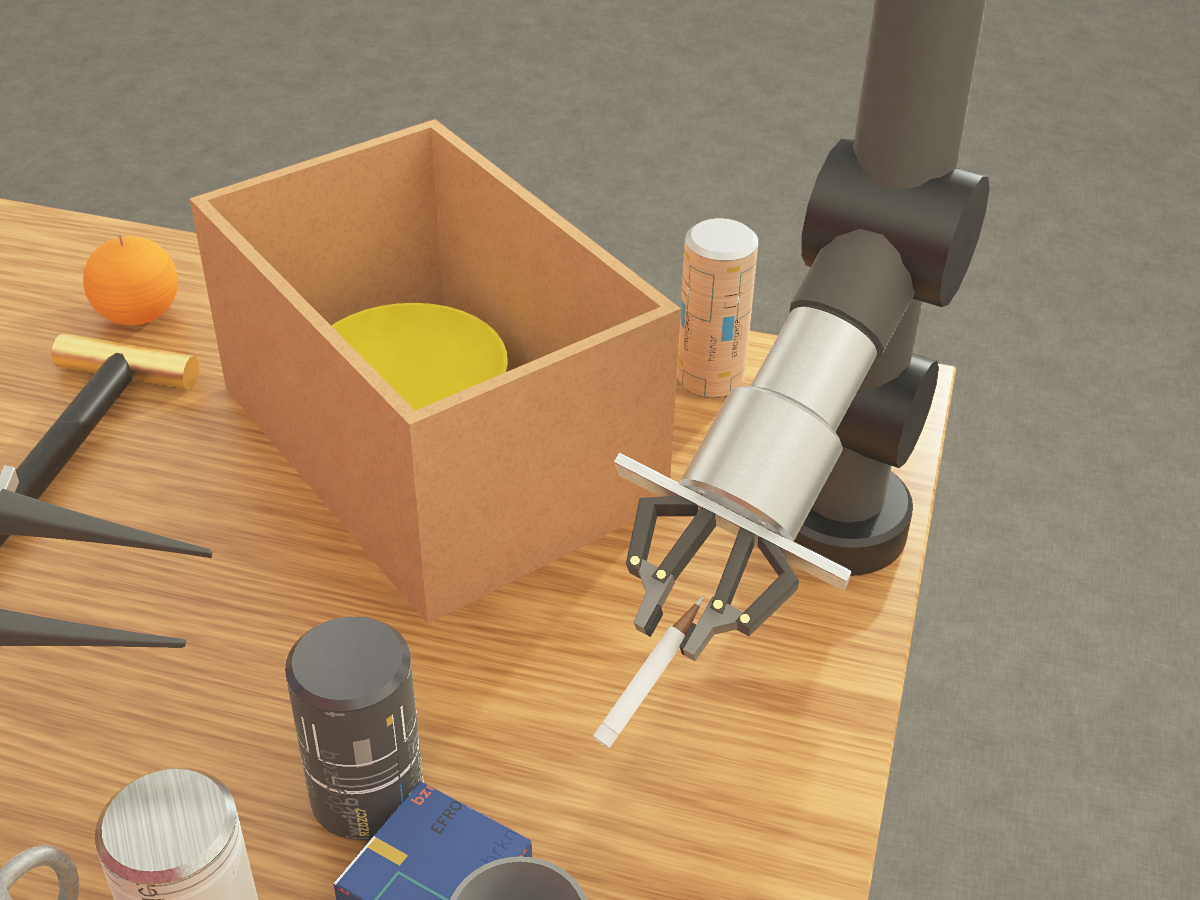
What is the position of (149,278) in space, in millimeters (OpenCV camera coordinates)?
(-355, -135, 1175)

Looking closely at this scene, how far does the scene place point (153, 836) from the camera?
2.314 feet

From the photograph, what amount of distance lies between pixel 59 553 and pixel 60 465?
0.256 ft

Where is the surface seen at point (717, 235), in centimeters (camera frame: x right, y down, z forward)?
(8.5, -15.6, 108.2)

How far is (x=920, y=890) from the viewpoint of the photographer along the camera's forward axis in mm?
1904

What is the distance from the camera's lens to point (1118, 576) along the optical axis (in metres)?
2.332

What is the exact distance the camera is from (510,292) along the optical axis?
112.0cm

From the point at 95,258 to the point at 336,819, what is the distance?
555 mm

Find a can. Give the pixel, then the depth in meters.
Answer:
(716,306), 1.092 meters

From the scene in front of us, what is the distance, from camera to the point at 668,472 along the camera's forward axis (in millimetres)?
1042

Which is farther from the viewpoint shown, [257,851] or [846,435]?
[846,435]

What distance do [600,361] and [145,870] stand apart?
1.334ft

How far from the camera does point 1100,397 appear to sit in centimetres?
266.9

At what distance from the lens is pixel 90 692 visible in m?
0.926

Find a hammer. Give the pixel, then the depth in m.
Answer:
(96, 399), 1.106 m

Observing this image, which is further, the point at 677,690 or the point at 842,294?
the point at 677,690

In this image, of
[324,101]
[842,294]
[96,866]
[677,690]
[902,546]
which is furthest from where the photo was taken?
[324,101]

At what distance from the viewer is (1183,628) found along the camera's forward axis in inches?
88.63

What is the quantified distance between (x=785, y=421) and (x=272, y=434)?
0.486 meters
